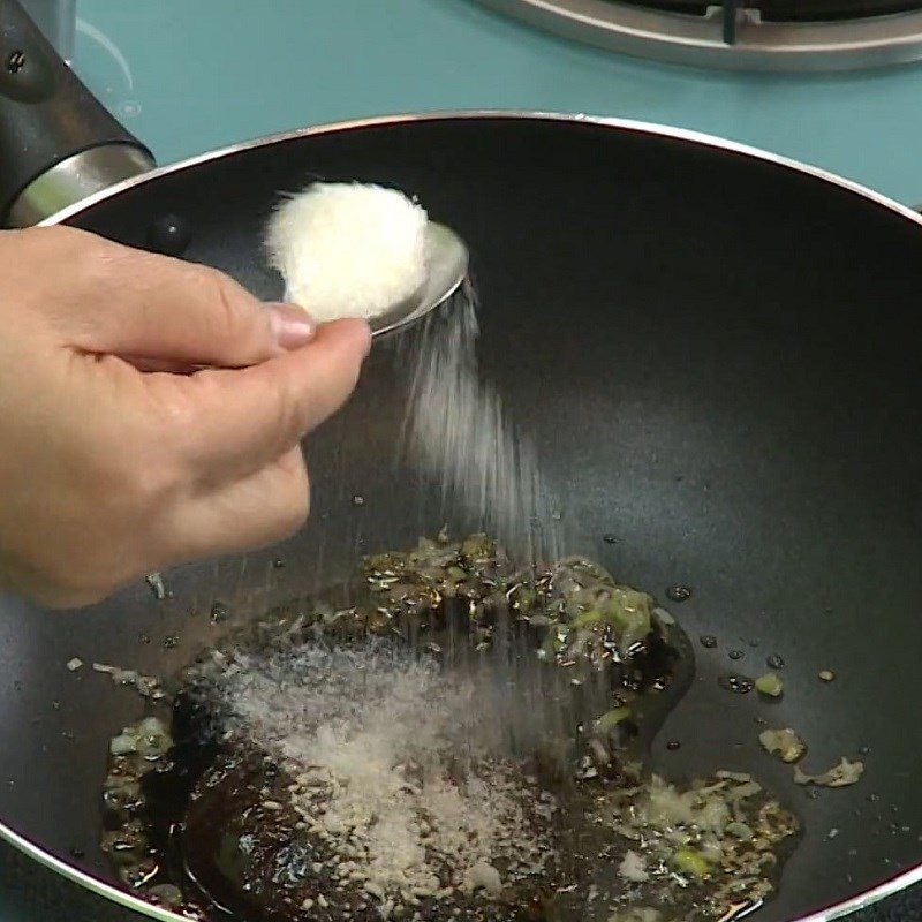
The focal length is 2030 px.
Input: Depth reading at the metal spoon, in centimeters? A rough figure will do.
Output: Around 54 cm.
